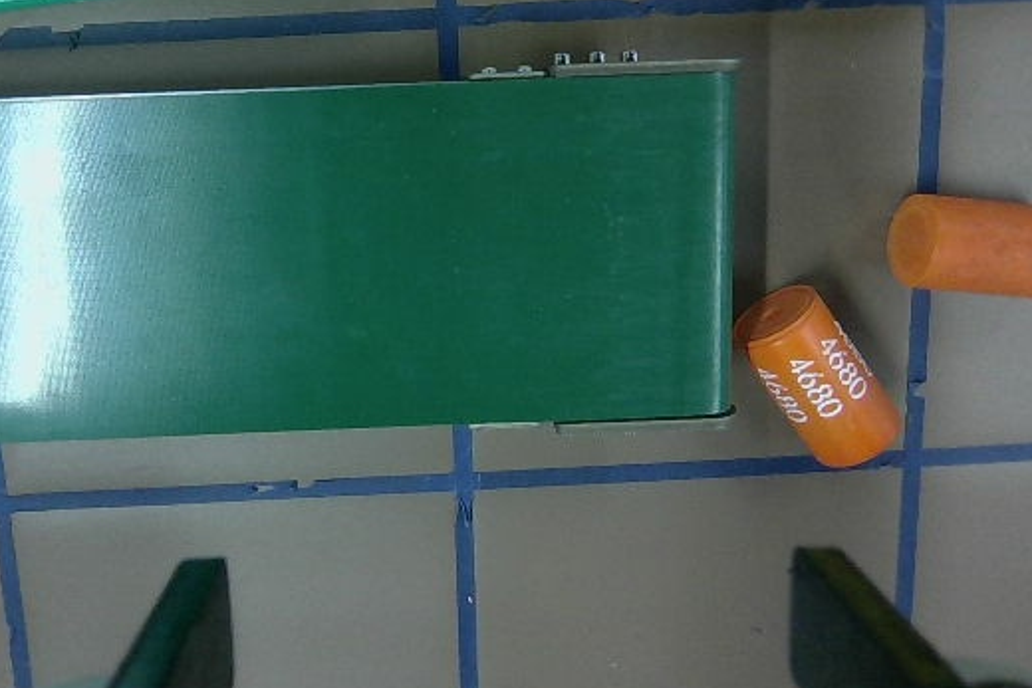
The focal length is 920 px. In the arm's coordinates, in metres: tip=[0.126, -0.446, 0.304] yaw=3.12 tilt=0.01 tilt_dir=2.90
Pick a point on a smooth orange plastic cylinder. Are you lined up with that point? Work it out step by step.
Smooth orange plastic cylinder: at (810, 365)
Spot straight below the gripper: (461, 315)
Error right in the image ≈ 0.163 m
Error up in the image ≈ -0.034 m
Image right, in the arm's axes = (cos(yaw), sin(yaw)) = (cos(3.12), sin(3.12)) = (-1.000, 0.022)
Image up, in the arm's axes = (-sin(yaw), cos(yaw)) = (-0.022, -1.000)
Move = error right × image right + error up × image up = 0.163 × (-1.000, 0.022) + (-0.034) × (-0.022, -1.000) = (-0.162, 0.038) m
Goal = tip + move = (0.126, -0.446) + (-0.162, 0.038) = (-0.036, -0.408) m
Distance to move = √((-0.162)² + 0.038²) = 0.166 m
Lined up (within 0.02 m)? 0.166 ≥ 0.02, so no
